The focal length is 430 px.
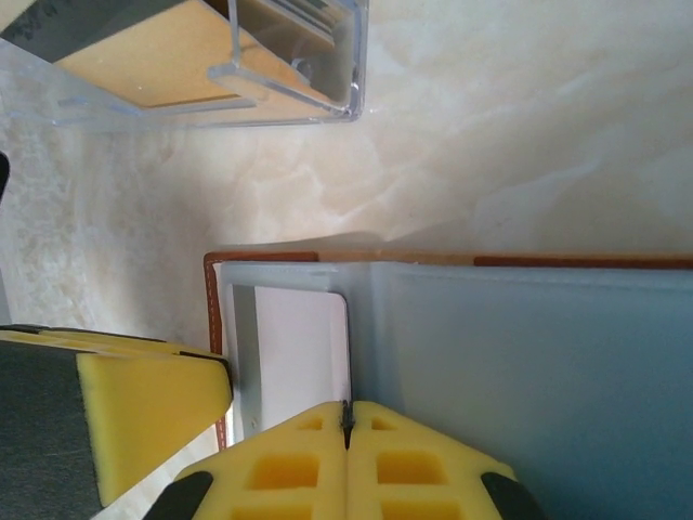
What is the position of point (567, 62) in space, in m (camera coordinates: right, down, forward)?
(0.034, -0.031, 0.064)

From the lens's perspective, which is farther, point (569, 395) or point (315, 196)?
point (315, 196)

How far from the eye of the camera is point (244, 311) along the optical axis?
126 mm

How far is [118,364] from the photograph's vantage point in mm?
101

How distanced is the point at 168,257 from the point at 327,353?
9.9cm

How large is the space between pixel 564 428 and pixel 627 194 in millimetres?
39

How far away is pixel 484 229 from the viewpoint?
77 millimetres

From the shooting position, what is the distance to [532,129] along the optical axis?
6.9cm

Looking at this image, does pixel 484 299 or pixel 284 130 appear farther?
pixel 284 130

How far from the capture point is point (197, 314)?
16.1 cm

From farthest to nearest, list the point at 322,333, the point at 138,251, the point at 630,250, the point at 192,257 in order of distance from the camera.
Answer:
the point at 138,251
the point at 192,257
the point at 322,333
the point at 630,250

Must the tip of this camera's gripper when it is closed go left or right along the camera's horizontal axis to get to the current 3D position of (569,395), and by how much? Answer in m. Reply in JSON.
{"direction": "right", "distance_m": 0.036}

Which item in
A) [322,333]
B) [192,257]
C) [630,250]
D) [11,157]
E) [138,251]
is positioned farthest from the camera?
[11,157]

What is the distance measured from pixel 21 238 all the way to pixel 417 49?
1.425 feet

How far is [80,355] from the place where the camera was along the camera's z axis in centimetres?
9.7

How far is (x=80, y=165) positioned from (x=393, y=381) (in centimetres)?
22.4

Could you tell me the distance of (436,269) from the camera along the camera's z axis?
85mm

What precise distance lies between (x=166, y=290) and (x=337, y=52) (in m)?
0.13

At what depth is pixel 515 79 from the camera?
69 mm

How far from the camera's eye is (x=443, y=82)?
3.08 inches

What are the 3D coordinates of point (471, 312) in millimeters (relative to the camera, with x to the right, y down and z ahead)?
(23, 9, 80)

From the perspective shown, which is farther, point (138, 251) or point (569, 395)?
point (138, 251)

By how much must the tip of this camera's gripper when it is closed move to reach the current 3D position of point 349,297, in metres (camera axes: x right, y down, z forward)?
(0.000, -0.028, 0.007)

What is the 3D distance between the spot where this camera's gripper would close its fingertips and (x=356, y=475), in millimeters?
32

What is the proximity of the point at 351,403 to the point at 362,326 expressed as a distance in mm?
17

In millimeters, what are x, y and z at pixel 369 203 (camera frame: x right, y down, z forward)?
(5, -14, 95)

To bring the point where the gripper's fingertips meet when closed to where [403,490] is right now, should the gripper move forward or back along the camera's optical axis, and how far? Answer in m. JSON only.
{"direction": "back", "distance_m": 0.035}
